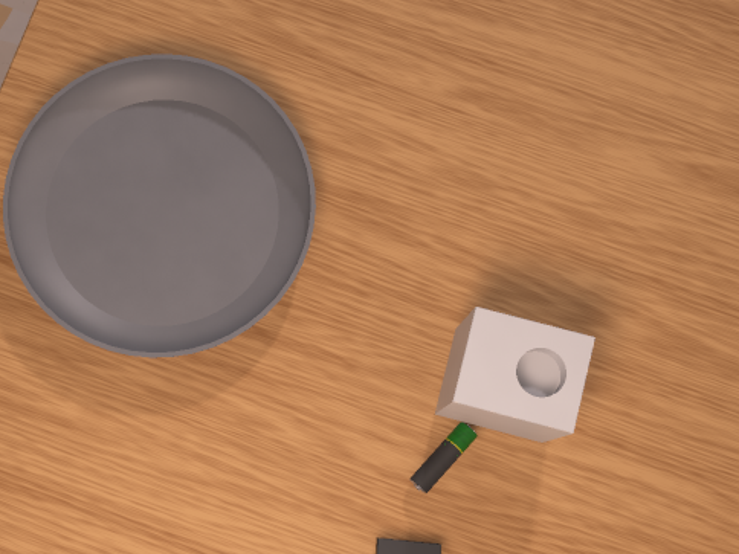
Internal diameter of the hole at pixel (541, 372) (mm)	29
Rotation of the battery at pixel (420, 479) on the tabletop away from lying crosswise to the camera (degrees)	48
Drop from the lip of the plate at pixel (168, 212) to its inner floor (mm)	20
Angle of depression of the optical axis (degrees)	77
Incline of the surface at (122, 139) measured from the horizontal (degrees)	0
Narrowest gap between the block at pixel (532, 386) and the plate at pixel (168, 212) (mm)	108
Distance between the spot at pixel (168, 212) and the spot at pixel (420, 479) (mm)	241
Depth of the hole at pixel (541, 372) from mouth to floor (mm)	14
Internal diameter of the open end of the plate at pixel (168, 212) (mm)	198
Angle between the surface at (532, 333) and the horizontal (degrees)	0
